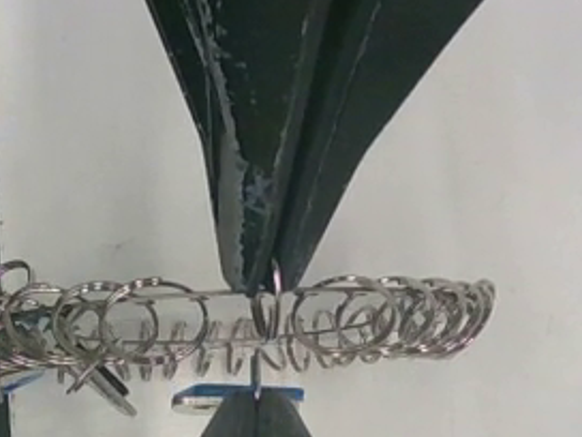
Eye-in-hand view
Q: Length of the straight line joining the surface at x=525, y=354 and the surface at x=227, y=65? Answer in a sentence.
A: The Euclidean distance from the surface at x=525, y=354 to the surface at x=227, y=65 measures 27.5 centimetres.
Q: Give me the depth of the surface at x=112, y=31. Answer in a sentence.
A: In this image, the depth of the surface at x=112, y=31 is roughly 34.1 centimetres.
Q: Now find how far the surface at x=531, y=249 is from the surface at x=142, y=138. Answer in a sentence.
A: The actual distance between the surface at x=142, y=138 and the surface at x=531, y=249 is close to 17.4 centimetres.
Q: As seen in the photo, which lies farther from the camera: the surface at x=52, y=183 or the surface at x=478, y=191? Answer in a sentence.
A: For the surface at x=52, y=183 versus the surface at x=478, y=191, the deeper object is the surface at x=478, y=191.
